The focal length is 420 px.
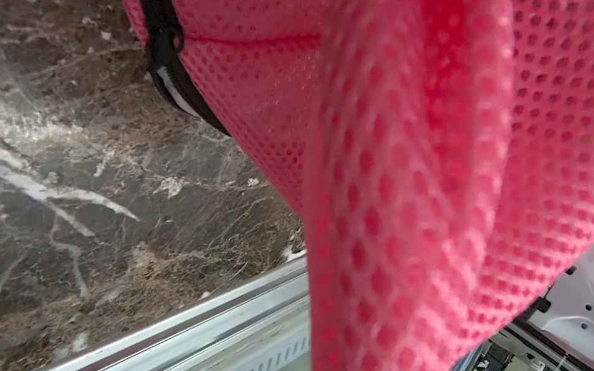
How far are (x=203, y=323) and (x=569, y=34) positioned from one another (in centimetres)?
27.9

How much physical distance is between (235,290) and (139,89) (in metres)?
0.160

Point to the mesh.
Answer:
[424, 106]

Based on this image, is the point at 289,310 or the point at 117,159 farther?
the point at 289,310

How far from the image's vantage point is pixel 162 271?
0.251 m

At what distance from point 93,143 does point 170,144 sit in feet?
0.119

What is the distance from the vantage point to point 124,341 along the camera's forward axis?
0.255m

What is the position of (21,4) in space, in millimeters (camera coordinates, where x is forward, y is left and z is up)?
(156, 94, 58)

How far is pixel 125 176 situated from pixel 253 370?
0.230 m

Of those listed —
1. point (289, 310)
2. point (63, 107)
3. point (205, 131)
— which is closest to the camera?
point (63, 107)

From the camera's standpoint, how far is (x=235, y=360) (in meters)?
0.341

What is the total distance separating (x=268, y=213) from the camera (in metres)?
0.291

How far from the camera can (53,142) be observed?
0.594 feet

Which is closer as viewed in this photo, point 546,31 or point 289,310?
point 546,31

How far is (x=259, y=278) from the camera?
32.0 centimetres

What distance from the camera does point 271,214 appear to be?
29.5 cm

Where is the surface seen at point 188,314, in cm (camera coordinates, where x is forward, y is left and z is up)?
(28.3, 7.3, -8.3)

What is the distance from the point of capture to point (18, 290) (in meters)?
0.198
